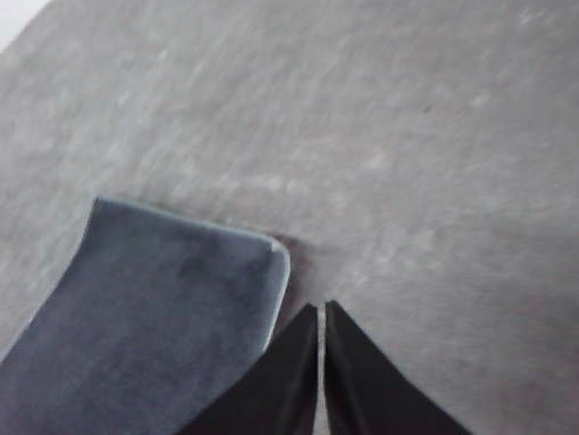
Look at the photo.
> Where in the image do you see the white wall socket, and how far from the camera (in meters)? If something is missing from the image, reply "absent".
absent
